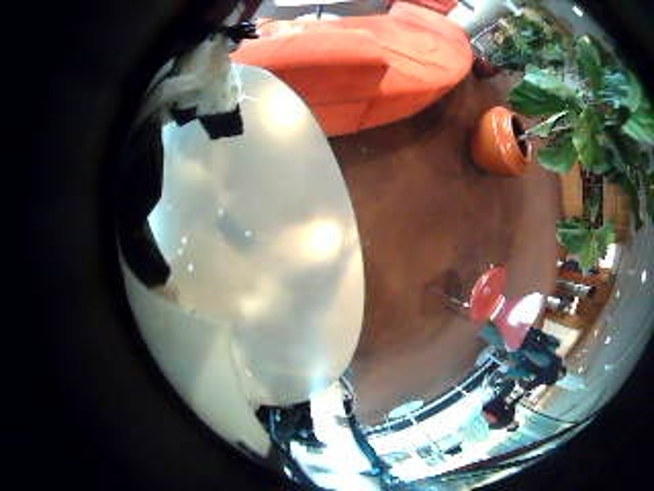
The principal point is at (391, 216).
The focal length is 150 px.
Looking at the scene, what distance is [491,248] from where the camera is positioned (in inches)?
63.08

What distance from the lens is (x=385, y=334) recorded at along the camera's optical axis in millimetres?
1134

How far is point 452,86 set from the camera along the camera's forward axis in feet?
2.86

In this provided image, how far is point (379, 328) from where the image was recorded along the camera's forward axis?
1.11 m

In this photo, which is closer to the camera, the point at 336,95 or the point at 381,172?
the point at 336,95

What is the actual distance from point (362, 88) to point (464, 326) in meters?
2.38

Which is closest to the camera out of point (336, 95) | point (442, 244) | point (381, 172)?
point (336, 95)

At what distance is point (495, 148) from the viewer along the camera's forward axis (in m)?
1.00

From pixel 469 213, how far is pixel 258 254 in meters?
1.56

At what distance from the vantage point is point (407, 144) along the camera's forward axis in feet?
3.72

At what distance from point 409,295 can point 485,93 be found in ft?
8.85

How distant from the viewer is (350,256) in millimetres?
237

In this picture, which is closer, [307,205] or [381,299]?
[307,205]

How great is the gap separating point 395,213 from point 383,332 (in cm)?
102.6

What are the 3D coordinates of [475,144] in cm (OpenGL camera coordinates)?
(75.3, 65.4, -121.0)

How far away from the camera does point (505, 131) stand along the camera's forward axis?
0.91 m

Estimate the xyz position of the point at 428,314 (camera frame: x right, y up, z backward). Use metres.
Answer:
(0.340, -0.930, -1.286)

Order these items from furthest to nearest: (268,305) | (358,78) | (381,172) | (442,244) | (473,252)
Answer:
(473,252) > (442,244) > (381,172) > (358,78) > (268,305)

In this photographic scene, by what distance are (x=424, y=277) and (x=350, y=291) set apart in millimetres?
1131

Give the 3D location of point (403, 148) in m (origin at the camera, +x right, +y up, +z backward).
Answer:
(0.087, 0.524, -1.124)

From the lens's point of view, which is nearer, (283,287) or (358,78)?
(283,287)

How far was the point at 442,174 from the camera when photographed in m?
1.27

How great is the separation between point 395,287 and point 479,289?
0.63 meters
